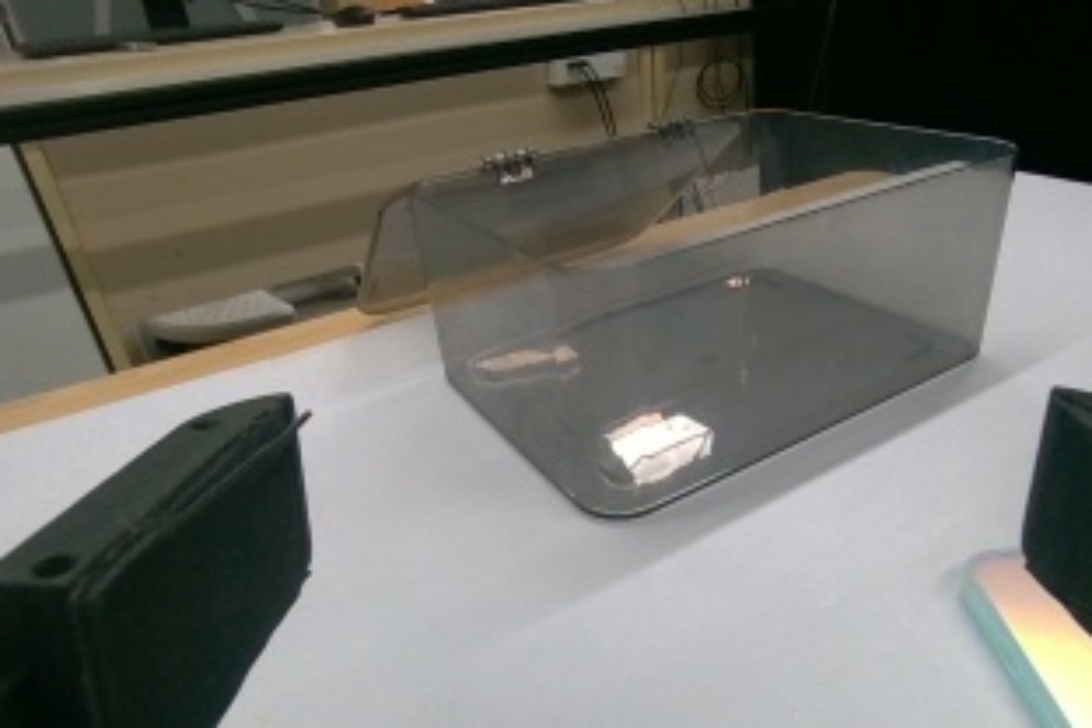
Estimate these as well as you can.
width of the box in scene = 25 cm
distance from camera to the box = 25 cm
